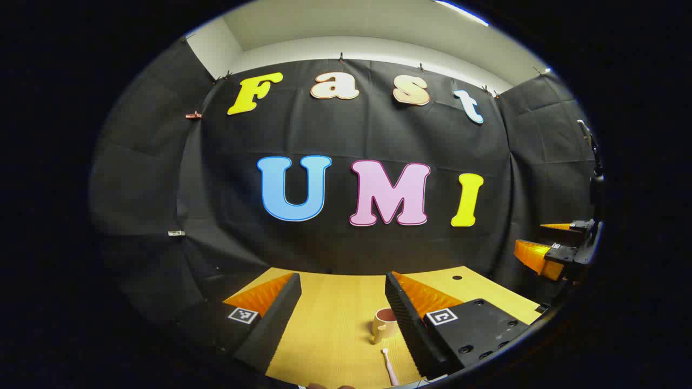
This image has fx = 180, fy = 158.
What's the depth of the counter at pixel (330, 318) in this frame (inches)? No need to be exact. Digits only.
18
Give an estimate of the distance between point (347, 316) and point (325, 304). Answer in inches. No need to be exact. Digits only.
4
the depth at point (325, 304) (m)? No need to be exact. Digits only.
0.53
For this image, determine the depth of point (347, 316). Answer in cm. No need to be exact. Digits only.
46
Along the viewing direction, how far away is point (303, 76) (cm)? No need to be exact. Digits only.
67
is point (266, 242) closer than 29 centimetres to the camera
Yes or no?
No.
